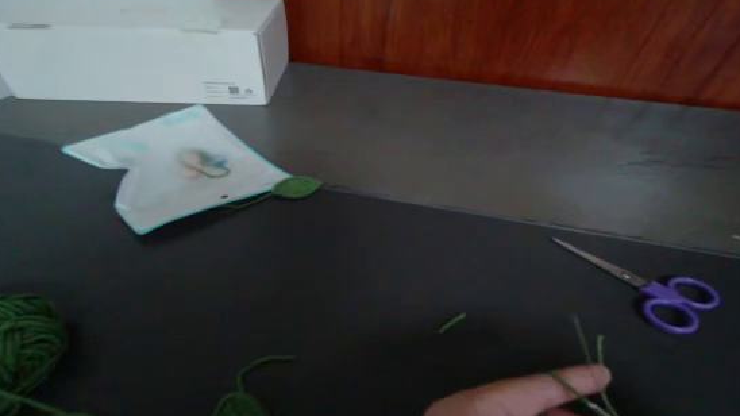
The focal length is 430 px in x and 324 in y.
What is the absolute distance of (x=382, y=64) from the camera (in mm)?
720

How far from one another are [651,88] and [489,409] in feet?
2.297

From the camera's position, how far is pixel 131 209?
359 millimetres

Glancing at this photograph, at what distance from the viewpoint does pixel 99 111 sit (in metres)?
0.544

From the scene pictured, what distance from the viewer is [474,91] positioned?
0.675 m

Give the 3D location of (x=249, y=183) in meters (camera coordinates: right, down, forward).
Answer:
(-0.117, -0.032, 0.407)

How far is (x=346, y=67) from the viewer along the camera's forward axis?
2.443 ft

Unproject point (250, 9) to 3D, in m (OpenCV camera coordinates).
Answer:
(-0.166, -0.365, 0.563)

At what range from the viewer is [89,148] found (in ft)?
1.261

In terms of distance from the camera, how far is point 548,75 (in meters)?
0.667

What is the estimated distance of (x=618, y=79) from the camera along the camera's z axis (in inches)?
25.51

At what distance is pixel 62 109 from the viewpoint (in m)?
0.534

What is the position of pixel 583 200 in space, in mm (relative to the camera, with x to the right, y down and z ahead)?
(208, -12, 425)

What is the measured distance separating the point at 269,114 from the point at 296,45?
26.6 centimetres

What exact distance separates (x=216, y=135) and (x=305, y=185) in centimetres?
13.4

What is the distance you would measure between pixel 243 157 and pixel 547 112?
44.7cm
